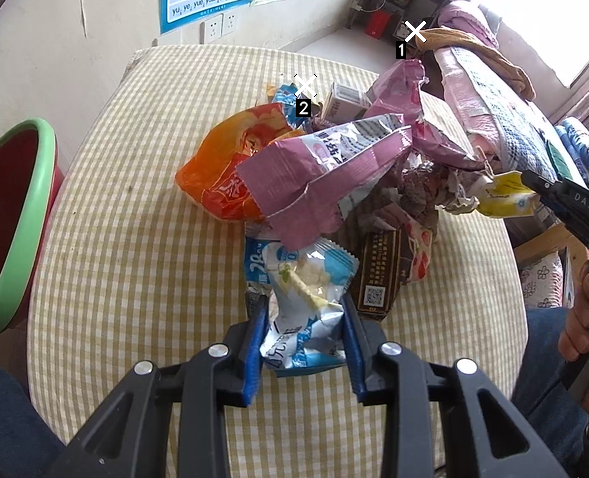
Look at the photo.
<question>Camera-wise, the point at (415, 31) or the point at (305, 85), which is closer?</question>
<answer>The point at (305, 85)</answer>
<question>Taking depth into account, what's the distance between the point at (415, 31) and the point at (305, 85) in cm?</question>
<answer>225.3 cm</answer>
